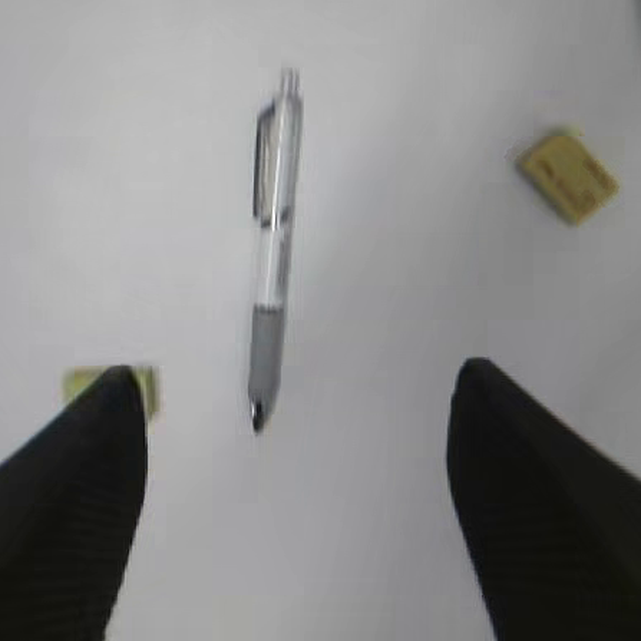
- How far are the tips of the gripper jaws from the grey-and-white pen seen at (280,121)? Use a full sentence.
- Right now, the grey-and-white pen seen at (280,121) is 6.1 in from the gripper tips.
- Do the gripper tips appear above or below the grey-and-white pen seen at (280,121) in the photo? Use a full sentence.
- The gripper tips appear below the grey-and-white pen seen at (280,121) in the photo.
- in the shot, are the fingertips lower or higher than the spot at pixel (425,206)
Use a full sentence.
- The fingertips are lower in the shot.
